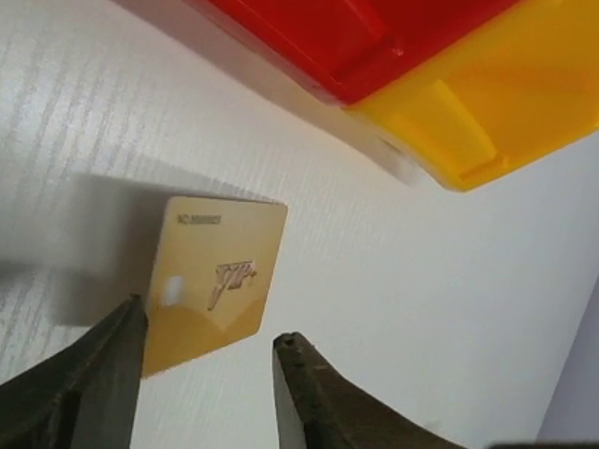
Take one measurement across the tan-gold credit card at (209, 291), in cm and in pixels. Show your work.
Actual size ≈ 5.5 cm
Opposite edges: (196, 356), (229, 199)
Size in pixels = √((229 - 196)² + (356 - 199)²) = 160 px
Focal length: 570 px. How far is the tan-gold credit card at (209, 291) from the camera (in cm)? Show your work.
Distance = focal length · actual size / size in pixels = 570 · 5.5 / 160 = 19.6 cm
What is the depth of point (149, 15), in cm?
15.5
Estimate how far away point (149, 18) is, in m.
0.155
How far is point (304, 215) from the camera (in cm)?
23.7
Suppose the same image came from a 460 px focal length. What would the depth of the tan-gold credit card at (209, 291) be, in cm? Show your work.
Distance = focal length · actual size / size in pixels = 460 · 5.5 / 160 = 15.8 cm
